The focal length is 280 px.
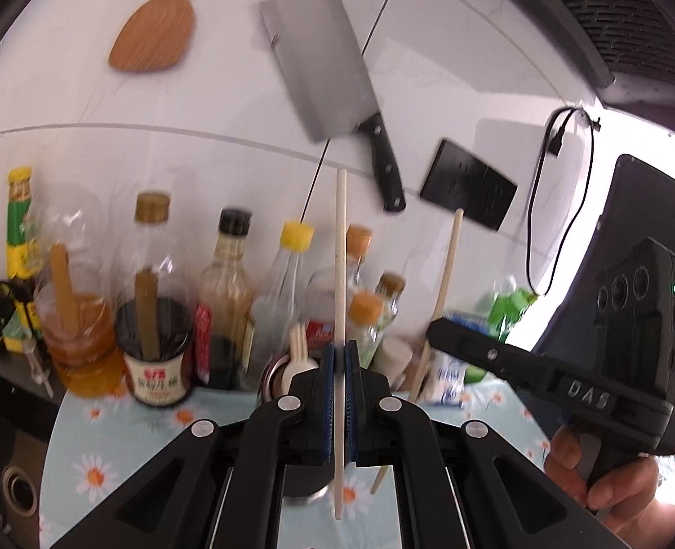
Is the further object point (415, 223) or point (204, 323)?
point (415, 223)

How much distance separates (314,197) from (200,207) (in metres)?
0.13

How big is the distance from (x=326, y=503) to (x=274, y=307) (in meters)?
0.25

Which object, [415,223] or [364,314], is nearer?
[364,314]

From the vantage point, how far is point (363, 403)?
79 mm

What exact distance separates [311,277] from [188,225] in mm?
161

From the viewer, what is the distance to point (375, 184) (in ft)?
1.06

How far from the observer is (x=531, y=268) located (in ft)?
1.62

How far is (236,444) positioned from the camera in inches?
2.56

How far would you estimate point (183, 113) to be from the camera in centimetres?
22.2

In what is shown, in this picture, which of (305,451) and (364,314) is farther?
(364,314)

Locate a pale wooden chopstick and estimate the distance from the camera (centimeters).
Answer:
(341, 259), 13.7 centimeters

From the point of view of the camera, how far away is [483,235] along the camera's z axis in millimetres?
410

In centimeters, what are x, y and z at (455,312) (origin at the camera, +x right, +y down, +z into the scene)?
(21.9, 7.0, 48.2)

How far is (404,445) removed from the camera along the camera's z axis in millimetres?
60

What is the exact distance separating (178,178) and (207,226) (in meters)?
0.07

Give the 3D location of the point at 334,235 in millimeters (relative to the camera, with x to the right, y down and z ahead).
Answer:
(-4, -48, 343)

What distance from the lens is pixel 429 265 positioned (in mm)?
411

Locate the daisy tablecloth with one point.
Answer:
(93, 457)
